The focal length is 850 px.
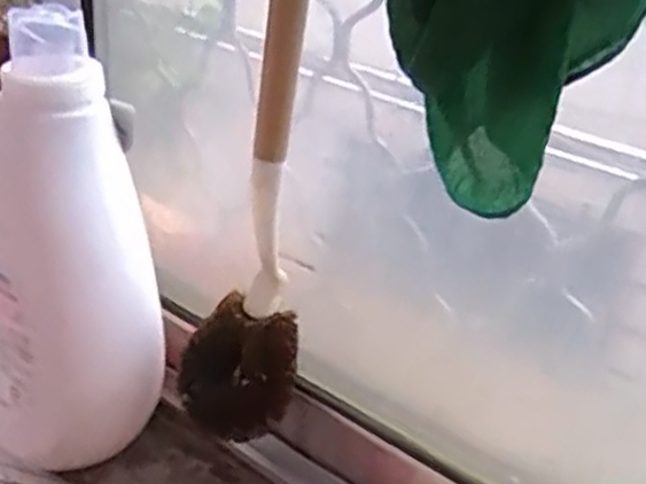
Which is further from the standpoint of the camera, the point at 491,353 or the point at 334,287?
the point at 334,287

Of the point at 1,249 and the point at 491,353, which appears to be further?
the point at 491,353

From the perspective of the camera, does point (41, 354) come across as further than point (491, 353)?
No

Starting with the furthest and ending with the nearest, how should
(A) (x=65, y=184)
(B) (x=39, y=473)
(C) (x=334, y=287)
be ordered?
1. (C) (x=334, y=287)
2. (B) (x=39, y=473)
3. (A) (x=65, y=184)

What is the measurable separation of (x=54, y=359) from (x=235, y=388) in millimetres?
121

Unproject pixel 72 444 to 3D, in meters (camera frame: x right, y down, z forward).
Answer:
(-0.178, 0.145, 0.613)

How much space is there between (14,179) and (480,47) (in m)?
0.341

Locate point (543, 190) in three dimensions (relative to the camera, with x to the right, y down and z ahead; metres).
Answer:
(0.155, -0.036, 0.591)

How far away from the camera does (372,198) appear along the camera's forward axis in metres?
0.721

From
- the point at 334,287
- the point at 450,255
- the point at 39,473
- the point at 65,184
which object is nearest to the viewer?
the point at 65,184

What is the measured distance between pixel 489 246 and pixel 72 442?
0.339 m

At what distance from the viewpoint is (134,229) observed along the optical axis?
585 millimetres

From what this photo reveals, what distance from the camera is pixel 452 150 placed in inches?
15.01

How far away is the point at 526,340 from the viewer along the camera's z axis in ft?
2.154

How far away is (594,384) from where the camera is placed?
628 mm

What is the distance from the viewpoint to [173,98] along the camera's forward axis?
850mm

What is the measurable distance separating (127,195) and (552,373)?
0.344 meters

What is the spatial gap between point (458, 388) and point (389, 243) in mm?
135

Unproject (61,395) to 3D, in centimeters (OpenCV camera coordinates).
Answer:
(-17.6, 10.3, 57.9)

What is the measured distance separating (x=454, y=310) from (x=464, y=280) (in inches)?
1.17

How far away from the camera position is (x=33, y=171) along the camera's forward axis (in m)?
0.546

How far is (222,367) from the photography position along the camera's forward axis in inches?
22.29

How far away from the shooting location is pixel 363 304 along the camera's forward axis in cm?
76.6
